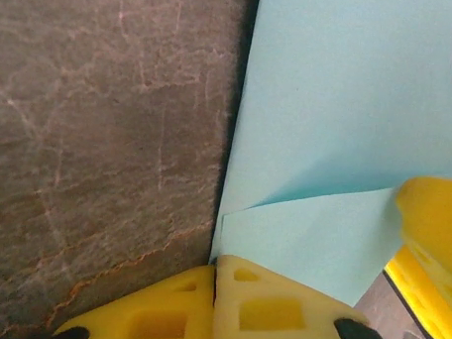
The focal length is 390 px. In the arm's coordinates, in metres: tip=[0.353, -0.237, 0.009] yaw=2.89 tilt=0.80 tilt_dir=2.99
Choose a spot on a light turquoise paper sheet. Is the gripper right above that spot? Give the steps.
Light turquoise paper sheet: pixel (346, 116)
Going straight down, the gripper lands at: (216, 274)
Error right in the picture: about 0.046 m
Error up in the picture: about 0.029 m
Picture right, in the arm's axes = (cos(yaw), sin(yaw)) = (cos(2.89), sin(2.89)) = (-0.969, 0.249)
Picture up, in the arm's axes = (-sin(yaw), cos(yaw)) = (-0.249, -0.969)
Move = error right * picture right + error up * picture up = 0.046 * (-0.969, 0.249) + 0.029 * (-0.249, -0.969) = (-0.052, -0.017) m
New position = tip + move = (0.353, -0.237) + (-0.052, -0.017) = (0.301, -0.254) m
Length of the move = sqrt((-0.052)^2 + (-0.017)^2) = 0.055 m
Lined up (within 0.02 m)? 0.055 >= 0.02, so no
